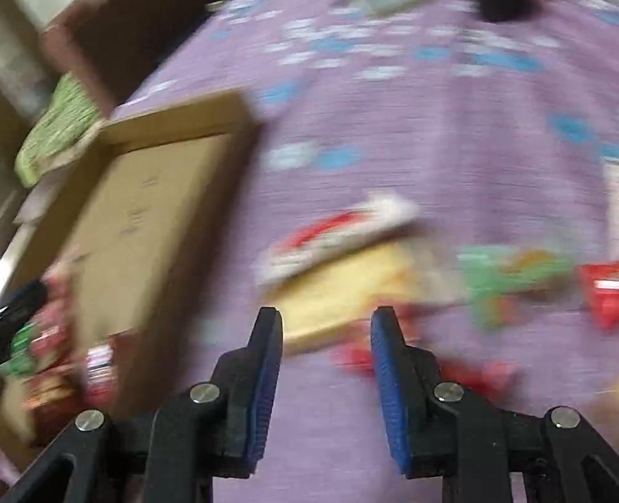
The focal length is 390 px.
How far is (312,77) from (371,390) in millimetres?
252

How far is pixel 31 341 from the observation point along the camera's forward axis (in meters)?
0.242

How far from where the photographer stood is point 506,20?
0.246m

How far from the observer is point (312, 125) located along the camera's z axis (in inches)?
10.24

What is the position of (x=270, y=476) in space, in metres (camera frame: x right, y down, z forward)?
(-0.018, 0.100, 0.150)

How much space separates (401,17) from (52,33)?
1.244 meters

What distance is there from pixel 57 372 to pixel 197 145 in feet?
0.693

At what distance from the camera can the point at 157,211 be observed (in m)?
0.281

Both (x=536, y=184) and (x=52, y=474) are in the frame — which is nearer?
(x=52, y=474)

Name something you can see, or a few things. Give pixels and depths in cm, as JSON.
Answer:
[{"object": "green candy", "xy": [506, 278], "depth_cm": 14.6}, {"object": "box", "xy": [141, 196], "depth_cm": 30.4}, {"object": "yellow biscuit pack", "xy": [342, 291], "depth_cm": 17.5}]

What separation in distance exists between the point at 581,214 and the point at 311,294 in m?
0.136

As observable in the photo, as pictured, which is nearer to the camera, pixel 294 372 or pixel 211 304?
pixel 294 372

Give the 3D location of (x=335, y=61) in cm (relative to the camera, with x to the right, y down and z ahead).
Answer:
(2.1, -16.2, 30.4)

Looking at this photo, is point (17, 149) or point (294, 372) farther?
point (17, 149)

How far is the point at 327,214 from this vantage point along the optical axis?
215mm

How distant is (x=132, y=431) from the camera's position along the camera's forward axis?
7.1 cm

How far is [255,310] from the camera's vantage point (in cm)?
20.0

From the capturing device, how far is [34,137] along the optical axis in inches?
76.80
